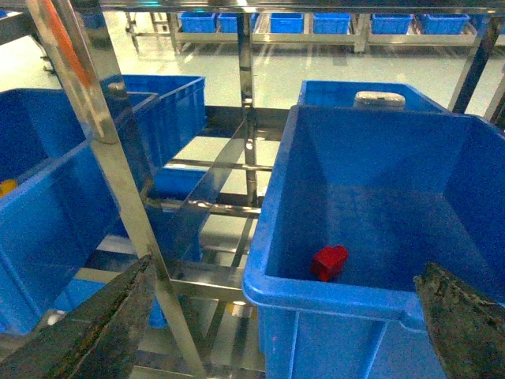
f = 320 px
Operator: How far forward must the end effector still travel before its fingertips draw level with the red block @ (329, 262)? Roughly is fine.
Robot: 266 mm.
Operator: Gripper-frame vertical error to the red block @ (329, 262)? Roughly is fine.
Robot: Down by 238 mm.
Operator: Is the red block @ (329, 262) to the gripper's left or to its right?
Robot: Right.
